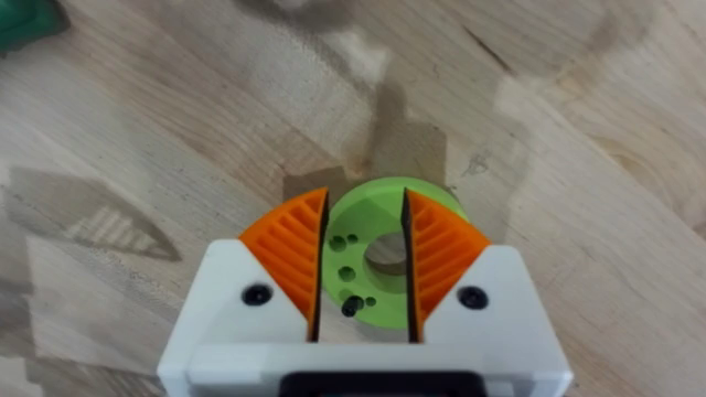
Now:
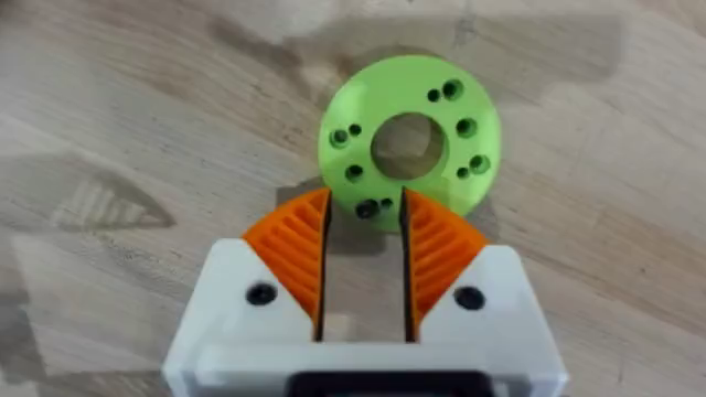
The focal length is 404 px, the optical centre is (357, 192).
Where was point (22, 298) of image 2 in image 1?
[26, 289]
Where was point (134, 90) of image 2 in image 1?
[168, 142]
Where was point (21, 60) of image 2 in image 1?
[68, 92]
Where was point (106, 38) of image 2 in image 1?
[152, 92]
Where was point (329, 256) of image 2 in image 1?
hidden
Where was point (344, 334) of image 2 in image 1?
hidden
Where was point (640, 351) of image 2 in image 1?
out of view
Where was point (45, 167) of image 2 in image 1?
[71, 187]
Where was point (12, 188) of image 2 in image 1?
[37, 197]
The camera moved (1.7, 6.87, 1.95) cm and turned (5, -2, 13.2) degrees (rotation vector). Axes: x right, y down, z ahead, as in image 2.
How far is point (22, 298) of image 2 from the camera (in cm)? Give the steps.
Same point in image 1: (26, 289)
Lens distortion: small
Without the rotation = (26, 289) rotated by (-5, 2, -13.2) degrees = (73, 397)
Parallax in y = 397 - 298 = 99 px
Pixels from centre = 397 - 192 = 205 px
Depth = (focal length * move down - pixels from centre * move ahead) / parallax = (404 * 6.87 - 205 * 1.95) / 99 = (2775.48 - 399.75) / 99 = 2375.73 / 99 = 24.0 cm
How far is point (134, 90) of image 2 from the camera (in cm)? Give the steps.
Same point in image 1: (168, 142)
Lens distortion: small
Without the rotation = (168, 142) rotated by (-5, 2, -13.2) degrees = (183, 220)
Parallax in y = 220 - 90 = 130 px
Pixels from centre = 220 - 192 = 28 px
Depth = (focal length * move down - pixels from centre * move ahead) / parallax = (404 * 6.87 - 28 * 1.95) / 130 = (2775.48 - 54.6) / 130 = 2720.88 / 130 = 20.9 cm
